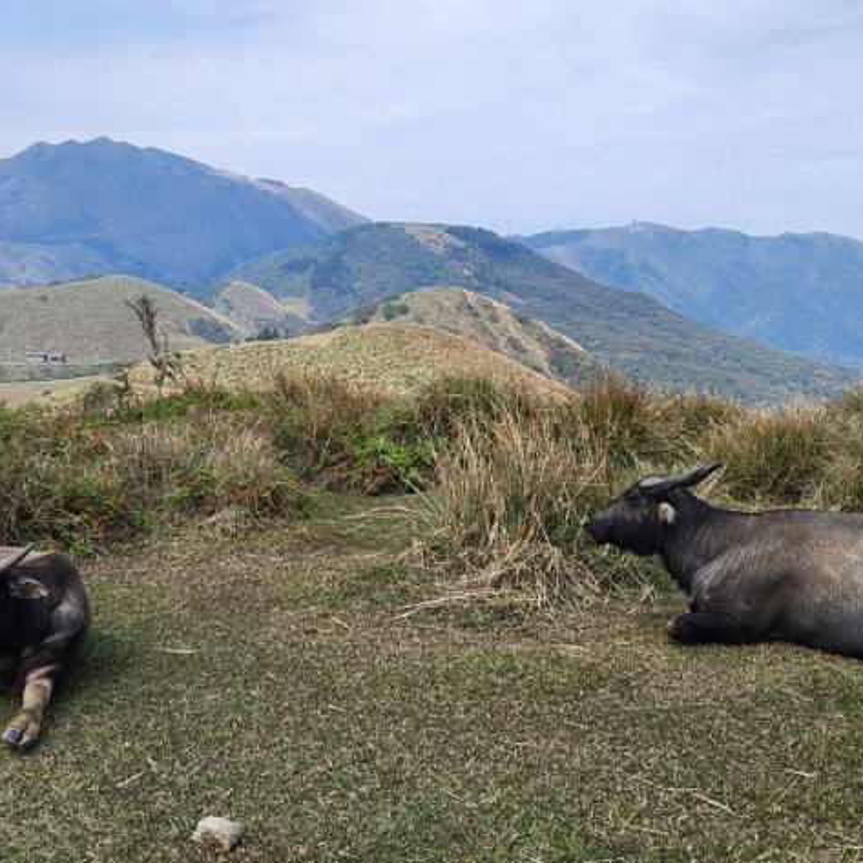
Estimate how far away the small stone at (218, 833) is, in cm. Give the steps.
Endpoints: (191, 833), (246, 833)
Real size ~ 21.8 cm
Apparent size = 246 - 191 = 55 px
Focal length ~ 1000 px
Distance = focal length * real size / apparent size = 1000 * 21.8 / 55 = 396.4 cm
